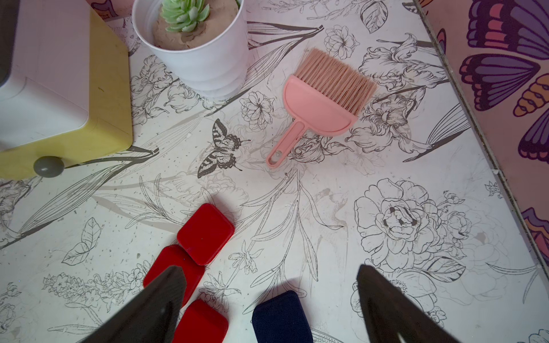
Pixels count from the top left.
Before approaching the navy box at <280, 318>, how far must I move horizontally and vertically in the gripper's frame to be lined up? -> In the gripper's own frame, pointing the fingers straight at the navy box at <280, 318> calls for a shift of 11 mm right and 149 mm down.
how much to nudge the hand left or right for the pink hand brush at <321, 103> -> For the pink hand brush at <321, 103>: 75 mm right.
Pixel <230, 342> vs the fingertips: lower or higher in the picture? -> In the picture, pixel <230, 342> appears lower than the fingertips.
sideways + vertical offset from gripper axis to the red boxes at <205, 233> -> To line the gripper up with the red boxes at <205, 233> in its own frame, it should move 84 mm left and 90 mm down.
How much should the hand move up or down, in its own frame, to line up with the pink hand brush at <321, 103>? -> The TCP, moving up or down in the tool frame to center on the pink hand brush at <321, 103>, needs to go 40 mm up.
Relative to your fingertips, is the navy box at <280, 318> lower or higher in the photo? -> The navy box at <280, 318> is lower in the photo.
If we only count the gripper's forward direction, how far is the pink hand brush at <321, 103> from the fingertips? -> Still 239 mm.
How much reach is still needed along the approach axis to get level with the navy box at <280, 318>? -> Roughly 61 mm ahead of the tips.
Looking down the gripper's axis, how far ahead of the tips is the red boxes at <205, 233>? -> 122 mm from the fingertips.
